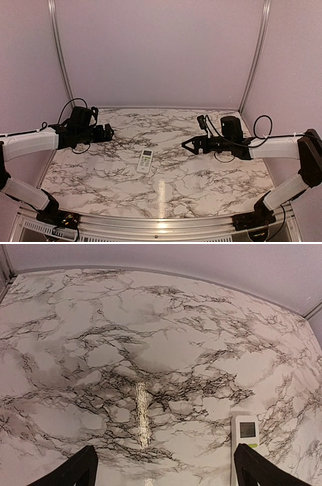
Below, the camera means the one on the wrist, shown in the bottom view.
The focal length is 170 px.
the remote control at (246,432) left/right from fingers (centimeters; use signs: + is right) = 14.0
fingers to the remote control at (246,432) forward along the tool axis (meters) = 0.125
